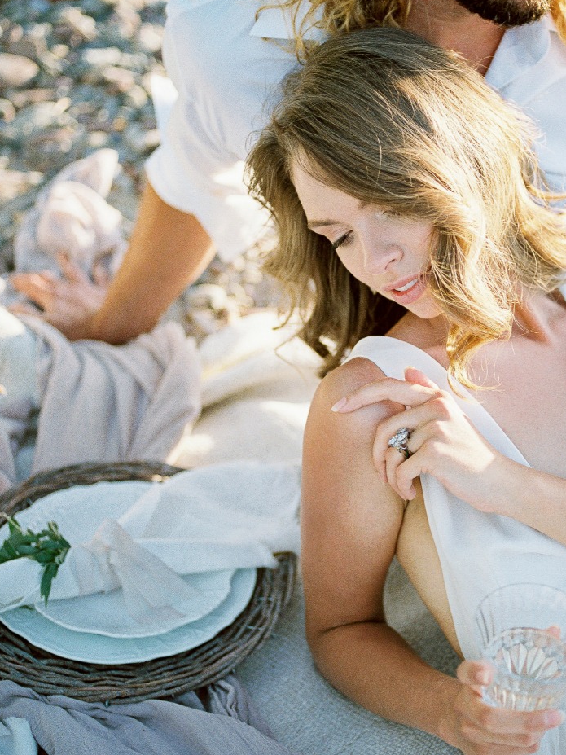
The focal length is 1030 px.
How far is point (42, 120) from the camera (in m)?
4.449
